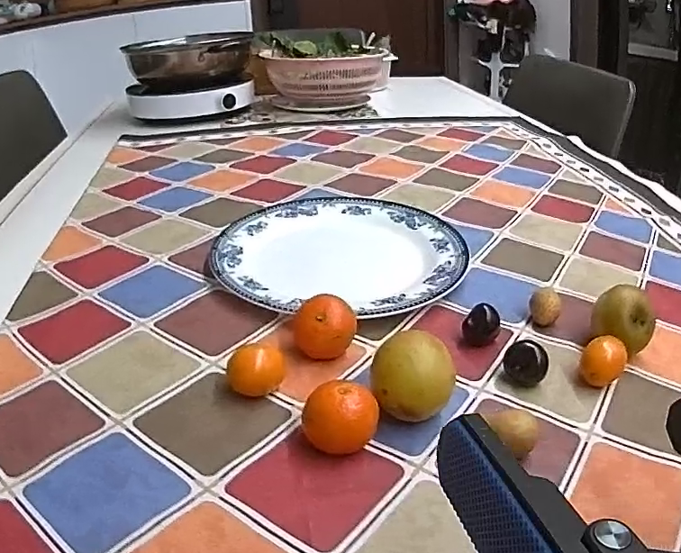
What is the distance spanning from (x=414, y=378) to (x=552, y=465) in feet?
0.30

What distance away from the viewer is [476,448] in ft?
0.34

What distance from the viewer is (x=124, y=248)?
49.6 cm

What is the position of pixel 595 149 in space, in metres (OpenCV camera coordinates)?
(0.451, -0.209, 0.869)

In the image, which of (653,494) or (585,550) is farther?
(653,494)

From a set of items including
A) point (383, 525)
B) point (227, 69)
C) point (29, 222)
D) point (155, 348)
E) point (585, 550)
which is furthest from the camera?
point (227, 69)

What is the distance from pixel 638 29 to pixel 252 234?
2520 mm

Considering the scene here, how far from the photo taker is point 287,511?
0.25 m

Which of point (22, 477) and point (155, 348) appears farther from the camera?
point (155, 348)

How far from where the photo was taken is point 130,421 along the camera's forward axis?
29.6cm

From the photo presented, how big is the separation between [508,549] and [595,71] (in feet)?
3.45

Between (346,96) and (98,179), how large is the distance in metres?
0.49

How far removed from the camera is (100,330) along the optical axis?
0.37m

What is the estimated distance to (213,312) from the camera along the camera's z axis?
0.40 metres

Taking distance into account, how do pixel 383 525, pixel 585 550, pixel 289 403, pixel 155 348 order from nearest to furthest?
pixel 585 550, pixel 383 525, pixel 289 403, pixel 155 348

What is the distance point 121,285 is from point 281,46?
30.37 inches

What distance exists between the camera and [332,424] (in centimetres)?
27.1

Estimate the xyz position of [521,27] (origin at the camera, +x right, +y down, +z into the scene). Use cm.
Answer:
(83.0, -104.0, 214.1)

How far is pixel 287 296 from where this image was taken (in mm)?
406

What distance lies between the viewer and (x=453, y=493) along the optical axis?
0.360ft

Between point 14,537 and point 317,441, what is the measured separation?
160mm

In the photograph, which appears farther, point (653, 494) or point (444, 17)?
point (444, 17)

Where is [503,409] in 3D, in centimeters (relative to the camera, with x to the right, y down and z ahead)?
(10.0, 7.8, 31.5)
